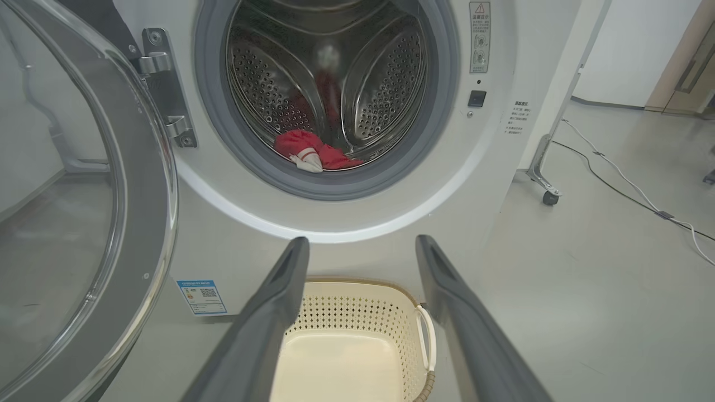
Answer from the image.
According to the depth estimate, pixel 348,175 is 44 centimeters from the camera.
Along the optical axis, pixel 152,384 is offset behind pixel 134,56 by 15 centimeters.
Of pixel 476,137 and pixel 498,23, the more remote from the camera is pixel 476,137.
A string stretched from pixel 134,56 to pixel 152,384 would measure 47 centimeters.
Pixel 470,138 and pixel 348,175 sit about 19 centimeters from each other.
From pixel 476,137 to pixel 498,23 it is 14 centimeters.
